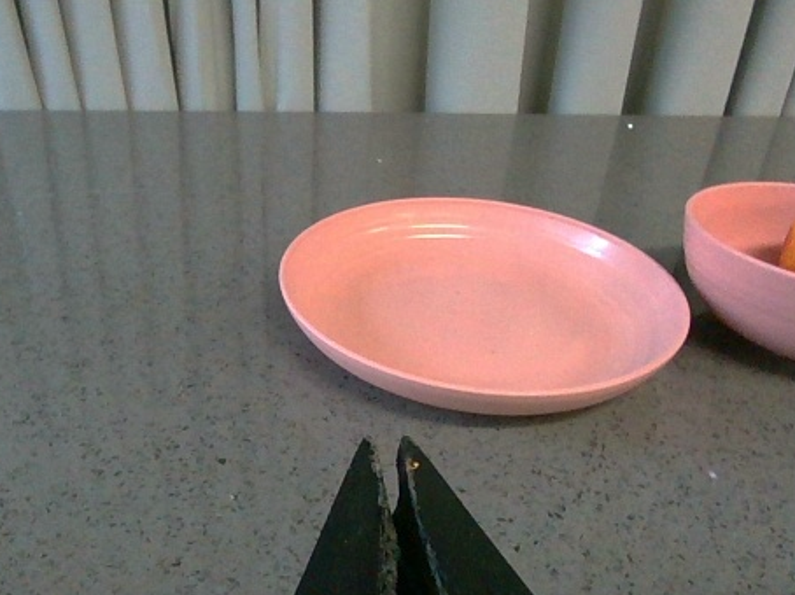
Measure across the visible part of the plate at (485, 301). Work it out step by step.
Actual span ≈ 18.0 cm
Opposite edges: (279, 273), (684, 341)
Span in the image = √((684 − 279)² + (341 − 273)²) = 411 px
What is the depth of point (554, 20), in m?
0.701
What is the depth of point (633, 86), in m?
0.728
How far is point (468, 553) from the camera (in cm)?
7.5
